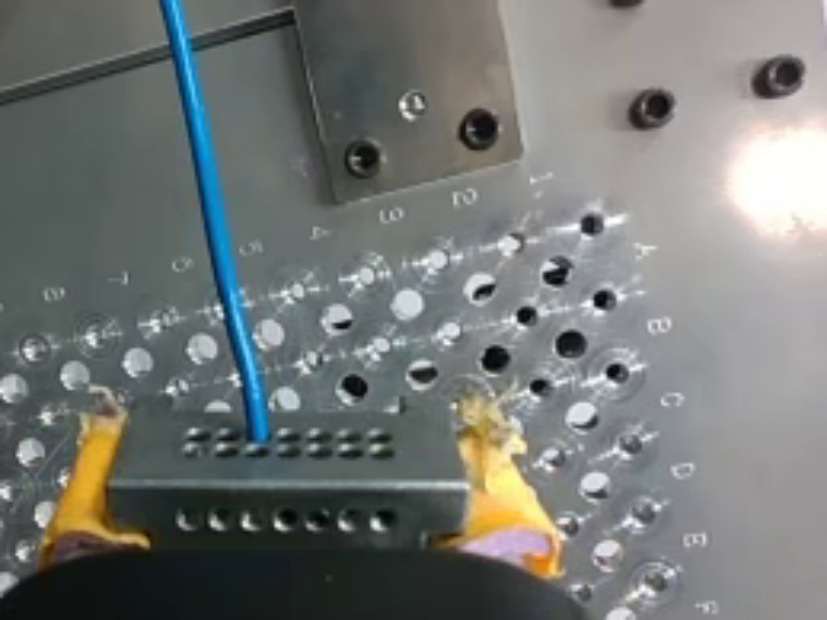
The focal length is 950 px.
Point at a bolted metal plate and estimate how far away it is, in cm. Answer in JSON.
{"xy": [400, 87], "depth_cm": 25.2}
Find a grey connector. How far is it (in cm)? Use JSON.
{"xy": [282, 487], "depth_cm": 10.9}
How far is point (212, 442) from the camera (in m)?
0.116
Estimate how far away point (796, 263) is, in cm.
24.9
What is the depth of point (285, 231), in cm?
26.8
